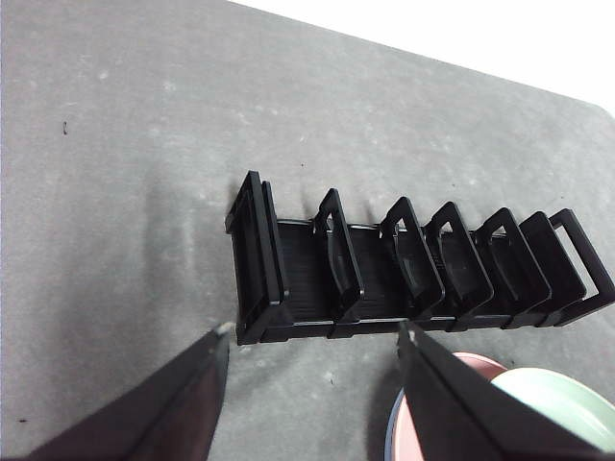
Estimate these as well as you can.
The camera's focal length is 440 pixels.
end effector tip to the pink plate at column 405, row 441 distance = 287 mm
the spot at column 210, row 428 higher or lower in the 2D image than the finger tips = Lower
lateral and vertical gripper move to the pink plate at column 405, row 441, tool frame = Right: 73 mm / down: 218 mm
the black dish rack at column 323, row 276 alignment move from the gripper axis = Right: 7 mm / down: 118 mm
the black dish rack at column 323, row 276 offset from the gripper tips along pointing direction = 275 mm
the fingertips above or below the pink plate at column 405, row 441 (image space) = Above
